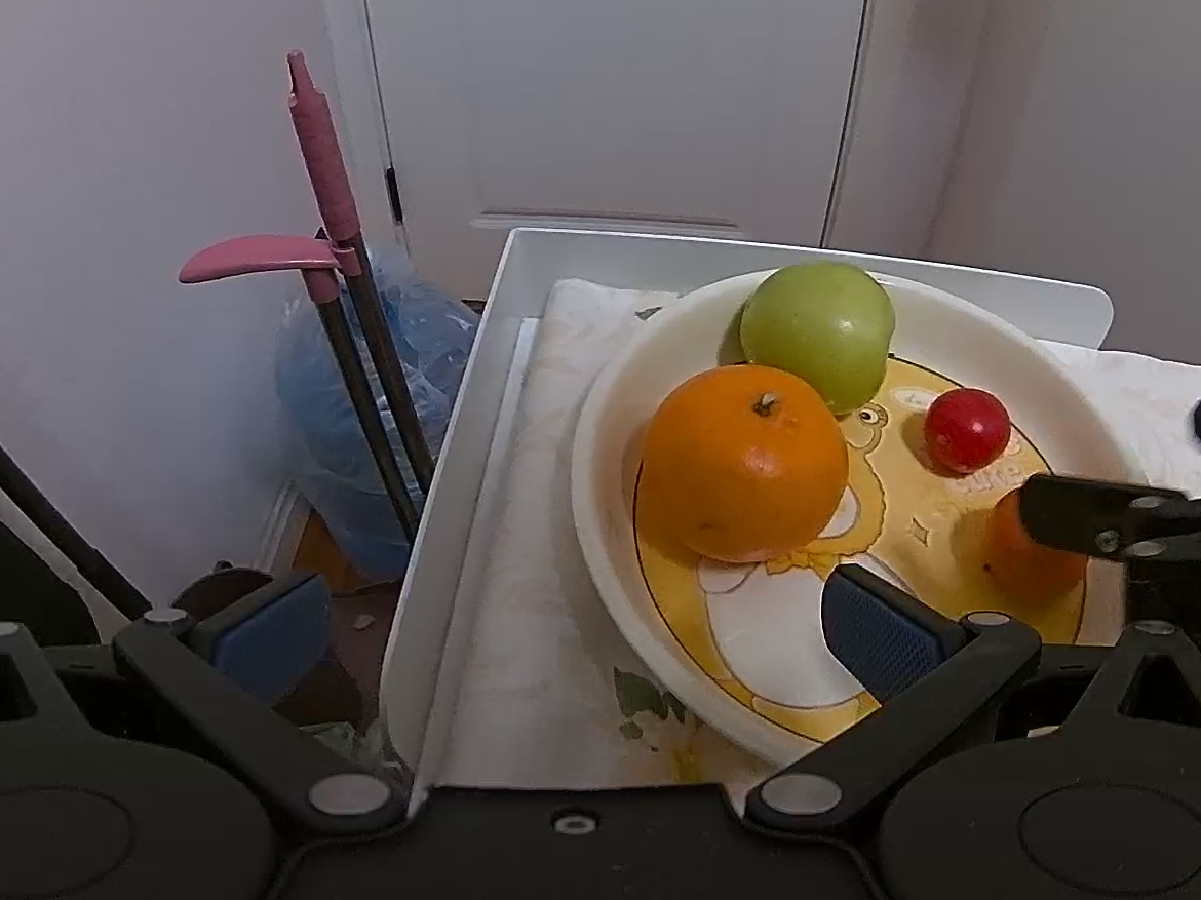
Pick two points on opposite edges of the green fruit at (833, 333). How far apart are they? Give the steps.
Real size ≈ 5.2 cm
Edge pixels: (759, 286), (885, 365)
Size in pixels = √((885 − 759)² + (365 − 286)²) = 149 px
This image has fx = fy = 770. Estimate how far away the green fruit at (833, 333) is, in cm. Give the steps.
Distance = focal length × real size / size in pixels = 770 × 5.2 / 149 = 26.9 cm
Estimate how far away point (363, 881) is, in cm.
5.0
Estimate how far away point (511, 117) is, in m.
1.20
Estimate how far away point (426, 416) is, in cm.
79.6
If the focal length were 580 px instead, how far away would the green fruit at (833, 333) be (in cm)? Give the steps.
Distance = focal length × real size / size in pixels = 580 × 5.2 / 149 = 20.2 cm
